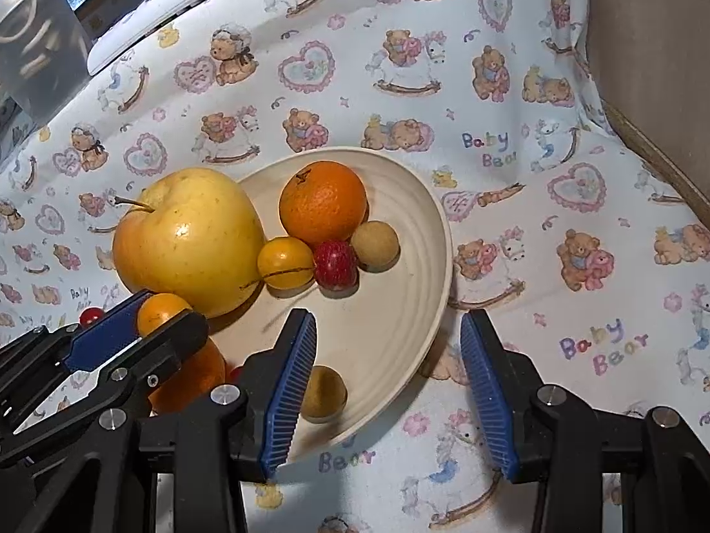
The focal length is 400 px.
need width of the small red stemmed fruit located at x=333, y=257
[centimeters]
approx. 2.1 cm
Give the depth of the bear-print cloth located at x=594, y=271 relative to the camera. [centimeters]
approx. 17.5 cm
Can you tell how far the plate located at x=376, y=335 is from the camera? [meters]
approx. 0.179 m
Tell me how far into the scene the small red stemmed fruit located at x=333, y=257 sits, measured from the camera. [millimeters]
approx. 190 mm
